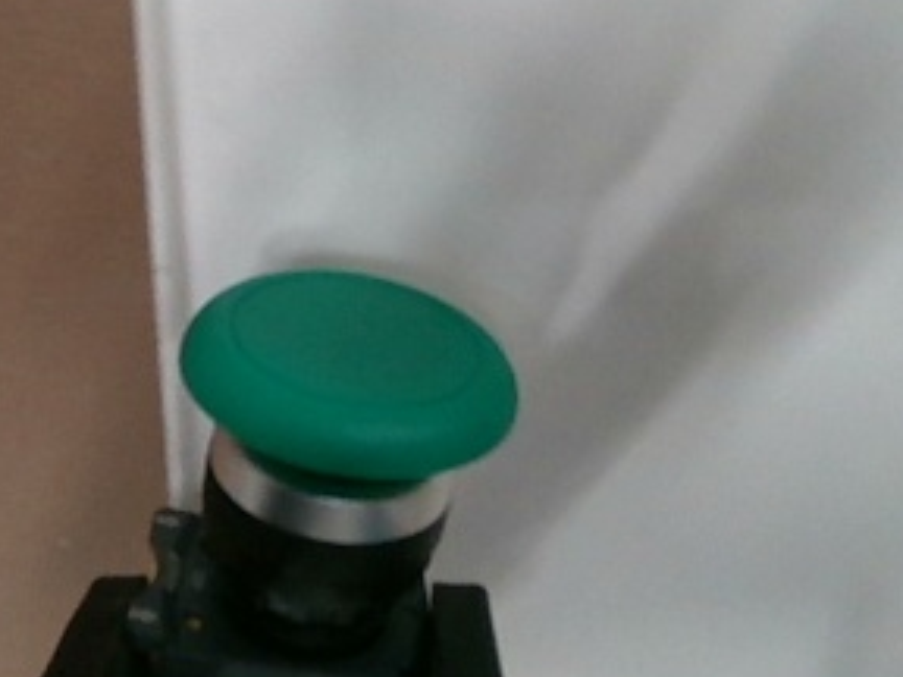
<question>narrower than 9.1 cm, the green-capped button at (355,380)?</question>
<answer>Yes</answer>
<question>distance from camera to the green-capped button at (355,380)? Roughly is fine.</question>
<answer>13 cm</answer>
